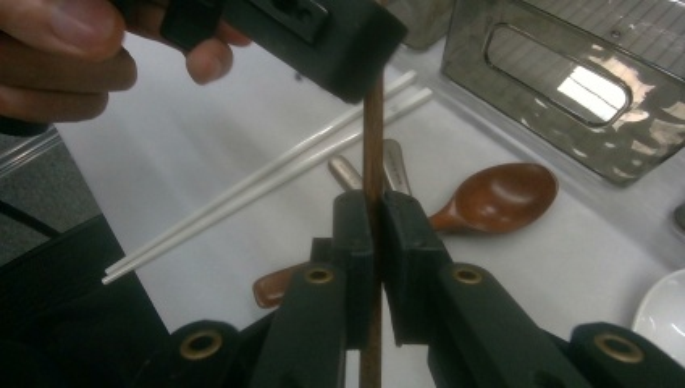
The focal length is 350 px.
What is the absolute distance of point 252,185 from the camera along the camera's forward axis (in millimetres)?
232

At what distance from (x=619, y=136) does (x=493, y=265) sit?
100mm

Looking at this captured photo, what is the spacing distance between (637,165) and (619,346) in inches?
7.71

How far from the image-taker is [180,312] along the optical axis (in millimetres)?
195

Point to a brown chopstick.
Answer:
[372, 122]

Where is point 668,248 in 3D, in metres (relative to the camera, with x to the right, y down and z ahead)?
(0.184, 0.031, 0.197)

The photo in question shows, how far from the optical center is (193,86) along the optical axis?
27.7 centimetres

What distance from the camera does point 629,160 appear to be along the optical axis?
0.651 ft

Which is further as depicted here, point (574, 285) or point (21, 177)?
point (21, 177)

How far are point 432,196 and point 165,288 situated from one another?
0.169 metres

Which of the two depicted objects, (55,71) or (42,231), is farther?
(42,231)

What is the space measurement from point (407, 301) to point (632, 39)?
325 mm

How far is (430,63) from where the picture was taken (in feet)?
0.906

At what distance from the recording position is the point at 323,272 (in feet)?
0.230

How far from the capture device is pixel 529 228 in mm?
207

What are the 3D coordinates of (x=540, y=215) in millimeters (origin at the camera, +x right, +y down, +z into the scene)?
(114, 12, 200)

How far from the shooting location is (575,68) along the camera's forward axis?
18.9 cm

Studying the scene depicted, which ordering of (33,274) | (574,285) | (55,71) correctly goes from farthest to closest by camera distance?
(33,274) > (574,285) > (55,71)
